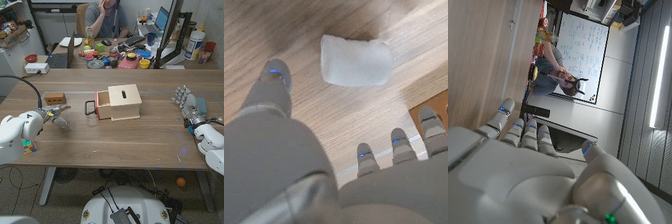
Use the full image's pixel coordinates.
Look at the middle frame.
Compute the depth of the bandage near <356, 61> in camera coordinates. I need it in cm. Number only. 15.9
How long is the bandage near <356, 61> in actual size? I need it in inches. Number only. 2.2
